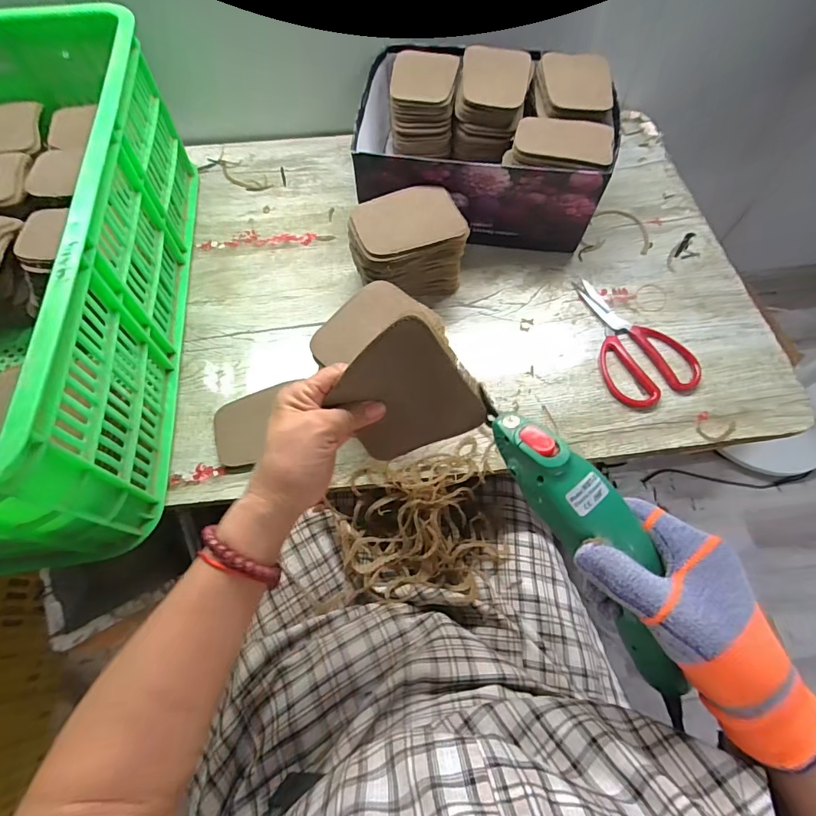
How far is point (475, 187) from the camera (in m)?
0.54
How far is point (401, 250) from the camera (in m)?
0.49
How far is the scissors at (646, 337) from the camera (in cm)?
53.3
